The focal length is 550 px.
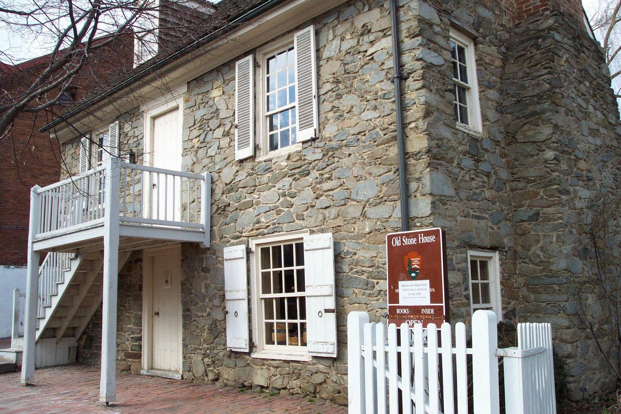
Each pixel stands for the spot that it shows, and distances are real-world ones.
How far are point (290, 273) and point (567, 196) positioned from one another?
3850 mm

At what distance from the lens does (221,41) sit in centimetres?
841

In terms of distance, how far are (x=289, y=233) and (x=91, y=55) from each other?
3.47m

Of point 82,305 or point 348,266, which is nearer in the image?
point 348,266

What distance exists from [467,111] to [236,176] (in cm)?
347

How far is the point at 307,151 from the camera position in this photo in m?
7.46

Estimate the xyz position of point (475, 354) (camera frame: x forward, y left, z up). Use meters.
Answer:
(3.93, -1.17, -1.05)

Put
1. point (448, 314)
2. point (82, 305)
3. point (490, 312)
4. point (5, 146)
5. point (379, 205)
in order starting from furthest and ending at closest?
point (5, 146), point (82, 305), point (379, 205), point (448, 314), point (490, 312)

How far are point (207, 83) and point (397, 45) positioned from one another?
12.4 feet

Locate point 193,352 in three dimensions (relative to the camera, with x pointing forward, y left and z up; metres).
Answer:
(8.70, 1.84, -2.29)

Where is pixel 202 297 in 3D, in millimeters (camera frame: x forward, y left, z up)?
(8672, 1697, -1421)

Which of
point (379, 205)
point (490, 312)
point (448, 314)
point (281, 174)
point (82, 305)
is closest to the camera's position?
point (490, 312)

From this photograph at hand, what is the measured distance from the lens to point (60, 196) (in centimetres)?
909

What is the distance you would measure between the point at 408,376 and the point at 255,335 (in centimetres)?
389

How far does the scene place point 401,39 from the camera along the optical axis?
6691mm

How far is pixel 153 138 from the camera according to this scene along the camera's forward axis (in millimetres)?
10281

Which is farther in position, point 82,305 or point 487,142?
point 82,305

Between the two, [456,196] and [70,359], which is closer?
[456,196]

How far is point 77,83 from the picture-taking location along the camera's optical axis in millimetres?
18016

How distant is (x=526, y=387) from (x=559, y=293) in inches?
139

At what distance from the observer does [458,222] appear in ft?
21.7

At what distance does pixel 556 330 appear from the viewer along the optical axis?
705cm

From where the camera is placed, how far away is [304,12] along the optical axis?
758 cm
